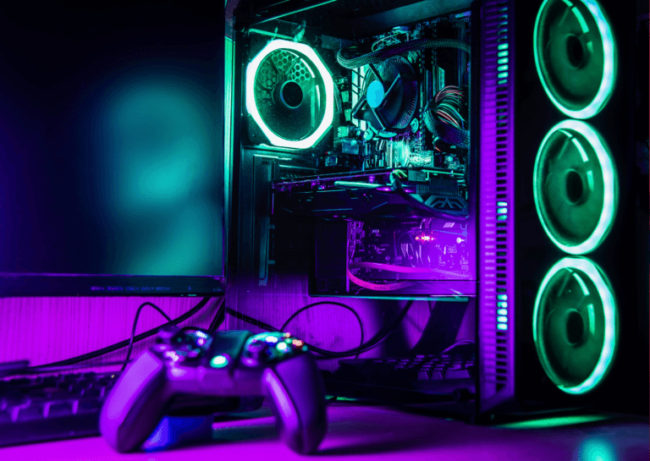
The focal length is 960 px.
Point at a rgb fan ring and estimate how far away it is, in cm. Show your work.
Position in the image: (575, 325)
Edge pixels: (575, 257), (576, 392)
Span in the image = sqrt((576 - 575)**2 + (392 - 257)**2) = 135 px
Actual span ~ 11.8 cm
Distance from the camera = focal length * actual span / span in the image = 960 * 11.8 / 135 = 83.9 cm
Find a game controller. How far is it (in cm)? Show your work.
Position in the image: (217, 385)
Edge pixels: (111, 390), (321, 380)
Span in the image = sqrt((321 - 111)**2 + (390 - 380)**2) = 210 px
Actual span ~ 15.3 cm
Distance from the camera = focal length * actual span / span in the image = 960 * 15.3 / 210 = 69.9 cm
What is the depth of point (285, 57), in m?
1.00
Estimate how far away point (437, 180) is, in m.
0.92
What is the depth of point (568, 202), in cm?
83.3
